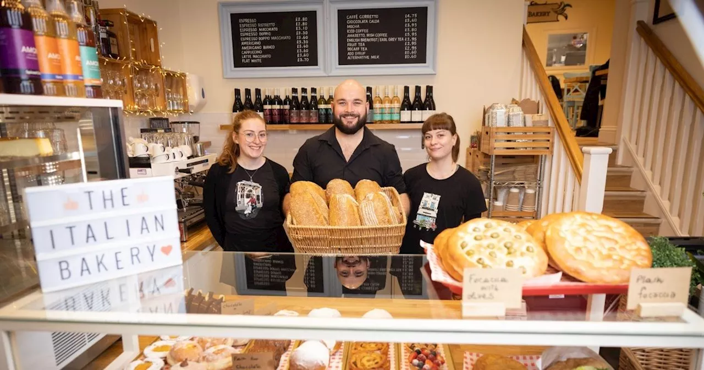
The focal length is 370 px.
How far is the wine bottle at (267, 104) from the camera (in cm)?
374.0
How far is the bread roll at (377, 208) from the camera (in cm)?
142.6
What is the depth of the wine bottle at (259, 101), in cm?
381.8
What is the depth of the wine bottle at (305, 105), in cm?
374.0
